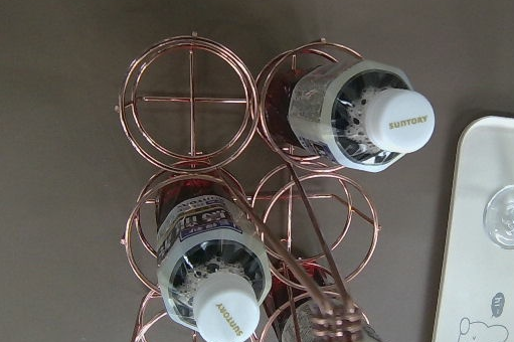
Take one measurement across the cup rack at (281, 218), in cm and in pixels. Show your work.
Real size ≈ 23.6 cm
Edges: (126, 223), (376, 215)
Apparent size = √((376 − 126)² + (223 − 215)²) = 250 px
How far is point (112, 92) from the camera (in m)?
0.399
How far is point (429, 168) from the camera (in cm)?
47.6
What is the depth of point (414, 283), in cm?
48.7
